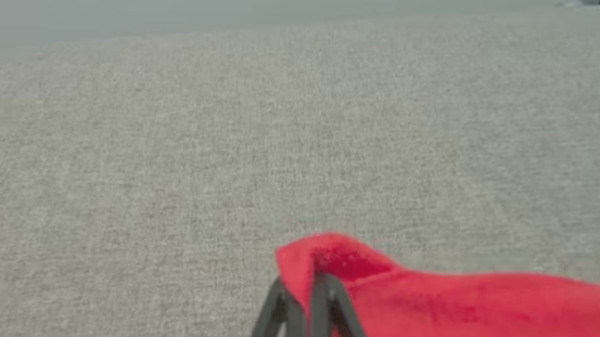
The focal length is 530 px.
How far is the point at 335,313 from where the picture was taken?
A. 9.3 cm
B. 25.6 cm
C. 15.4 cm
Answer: A.
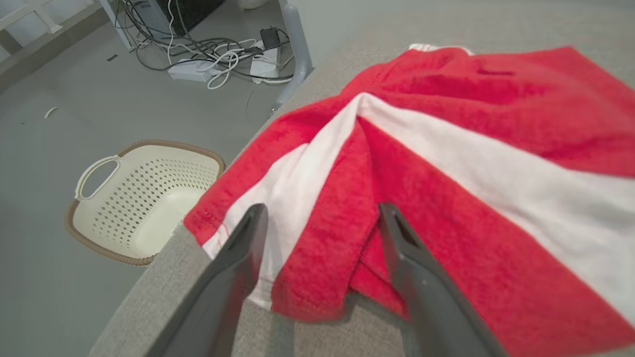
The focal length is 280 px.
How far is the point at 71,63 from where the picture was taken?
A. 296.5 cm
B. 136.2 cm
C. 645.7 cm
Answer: B.
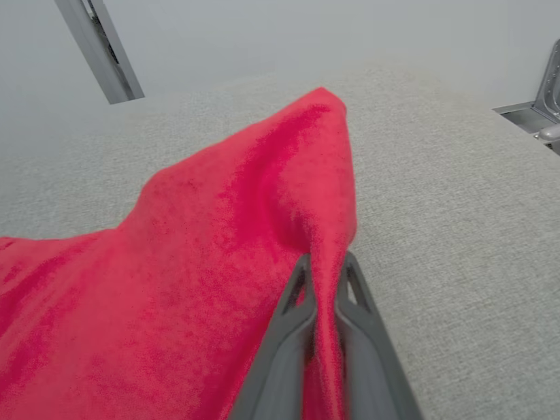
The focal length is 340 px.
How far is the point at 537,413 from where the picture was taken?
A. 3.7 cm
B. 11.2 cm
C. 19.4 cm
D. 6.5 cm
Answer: B.
